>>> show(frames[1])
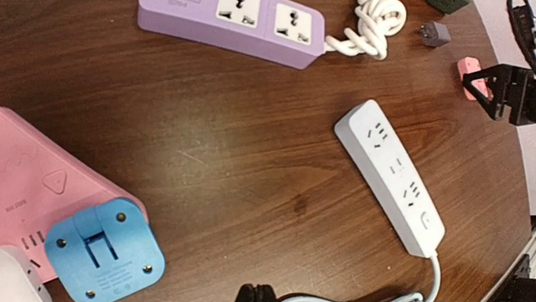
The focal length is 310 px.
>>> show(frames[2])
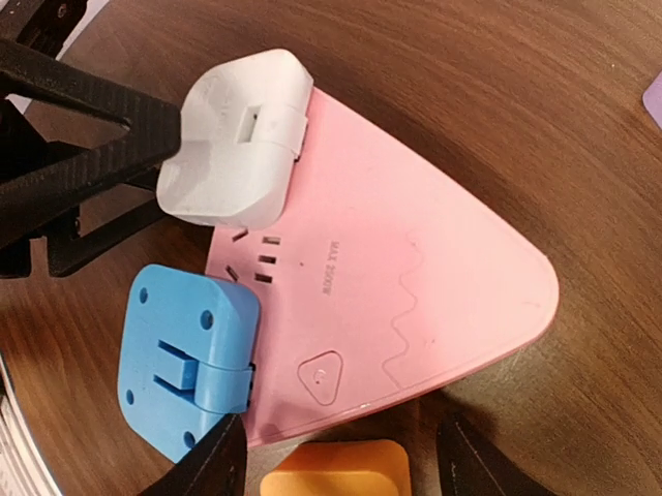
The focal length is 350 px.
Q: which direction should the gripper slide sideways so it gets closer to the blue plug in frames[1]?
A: left
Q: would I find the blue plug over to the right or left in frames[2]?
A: left
